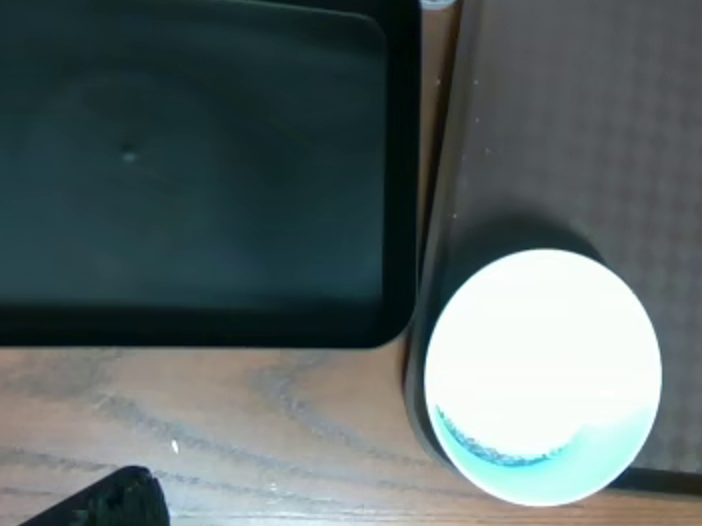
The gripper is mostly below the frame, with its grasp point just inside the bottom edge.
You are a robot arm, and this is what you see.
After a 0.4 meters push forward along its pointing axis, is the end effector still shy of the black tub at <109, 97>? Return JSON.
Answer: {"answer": false}
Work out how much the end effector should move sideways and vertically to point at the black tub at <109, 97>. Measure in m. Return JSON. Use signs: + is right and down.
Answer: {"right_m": -0.160, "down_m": -0.011}
